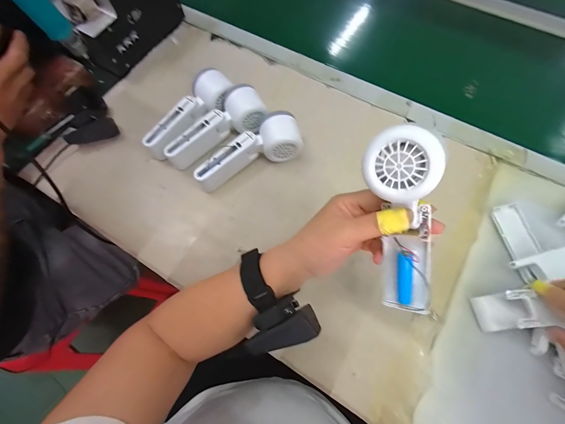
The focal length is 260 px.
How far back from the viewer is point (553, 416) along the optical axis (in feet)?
0.917

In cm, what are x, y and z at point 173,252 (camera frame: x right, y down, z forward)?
(-14.9, 5.6, 36.1)

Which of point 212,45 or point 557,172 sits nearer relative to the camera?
point 557,172

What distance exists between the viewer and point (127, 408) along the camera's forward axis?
240 millimetres

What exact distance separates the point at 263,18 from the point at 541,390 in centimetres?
247.0

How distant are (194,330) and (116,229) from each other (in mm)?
206

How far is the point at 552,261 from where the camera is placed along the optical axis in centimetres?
31.7

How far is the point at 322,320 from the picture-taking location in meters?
0.329

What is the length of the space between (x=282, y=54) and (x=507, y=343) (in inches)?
21.45

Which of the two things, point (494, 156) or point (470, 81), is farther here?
point (470, 81)

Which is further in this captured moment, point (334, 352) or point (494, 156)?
point (494, 156)

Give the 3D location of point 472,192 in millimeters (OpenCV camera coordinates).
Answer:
(278, -29, 385)

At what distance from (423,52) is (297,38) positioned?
1117 millimetres

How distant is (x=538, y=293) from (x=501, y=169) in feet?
0.607

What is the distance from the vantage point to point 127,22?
432 millimetres

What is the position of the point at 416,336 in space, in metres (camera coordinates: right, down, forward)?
(0.162, 0.151, 0.320)

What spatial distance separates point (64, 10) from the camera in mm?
423

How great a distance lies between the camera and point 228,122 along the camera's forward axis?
40.8 centimetres

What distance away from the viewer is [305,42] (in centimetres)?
209.6

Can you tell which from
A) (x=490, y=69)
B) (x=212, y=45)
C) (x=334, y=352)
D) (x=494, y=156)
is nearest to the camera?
(x=334, y=352)

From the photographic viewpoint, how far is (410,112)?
43.6 centimetres

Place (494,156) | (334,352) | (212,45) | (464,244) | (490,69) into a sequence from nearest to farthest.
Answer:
(334,352), (464,244), (494,156), (212,45), (490,69)

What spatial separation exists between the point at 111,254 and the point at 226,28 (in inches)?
19.86
